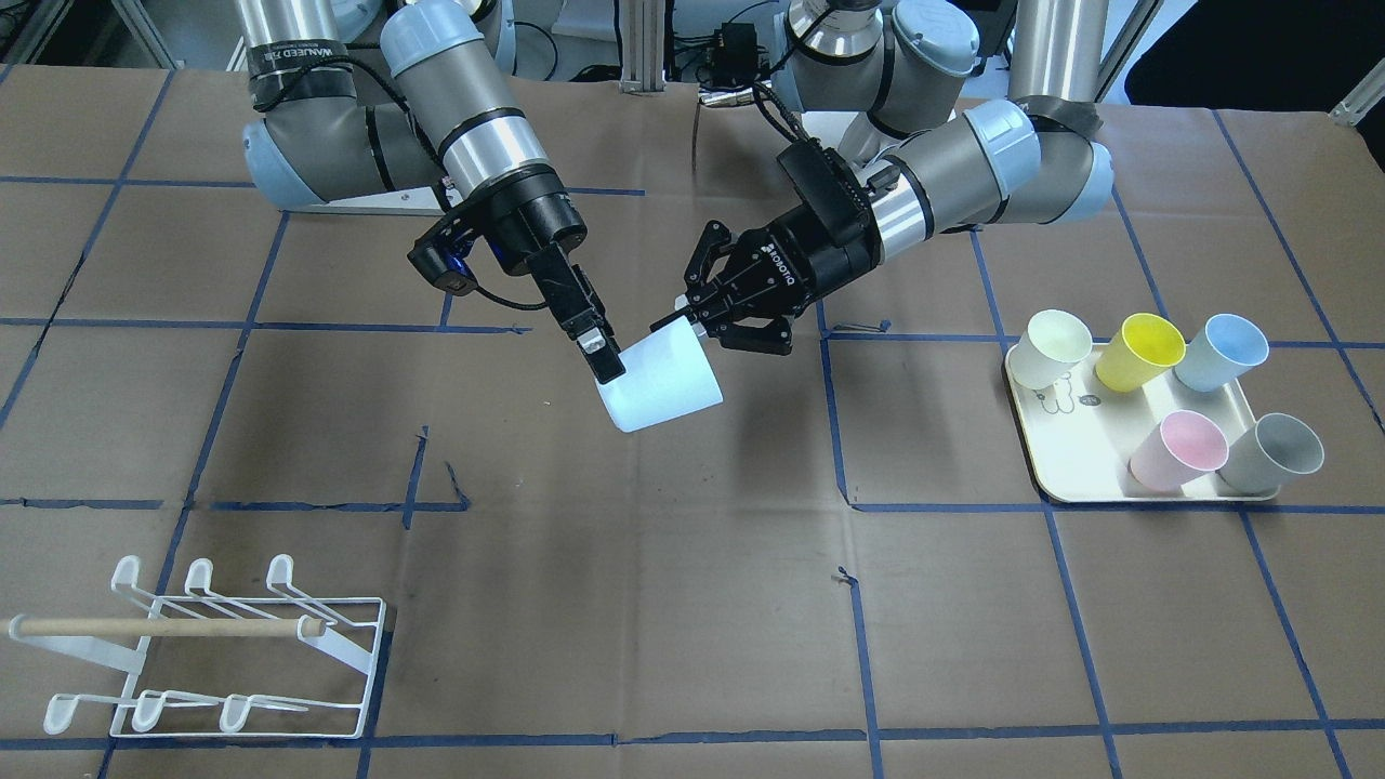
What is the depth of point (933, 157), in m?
0.579
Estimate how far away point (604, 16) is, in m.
2.307
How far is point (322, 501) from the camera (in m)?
0.838
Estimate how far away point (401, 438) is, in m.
0.882
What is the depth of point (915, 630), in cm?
80.0
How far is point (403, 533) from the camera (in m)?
0.826
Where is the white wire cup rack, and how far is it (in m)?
(167, 714), 0.715 m
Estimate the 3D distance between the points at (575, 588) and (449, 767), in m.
0.202
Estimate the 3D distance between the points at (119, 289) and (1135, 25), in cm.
206.6
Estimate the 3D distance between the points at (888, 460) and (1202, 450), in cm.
35.3
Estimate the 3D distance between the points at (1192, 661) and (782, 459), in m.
0.480
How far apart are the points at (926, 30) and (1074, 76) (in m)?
0.313
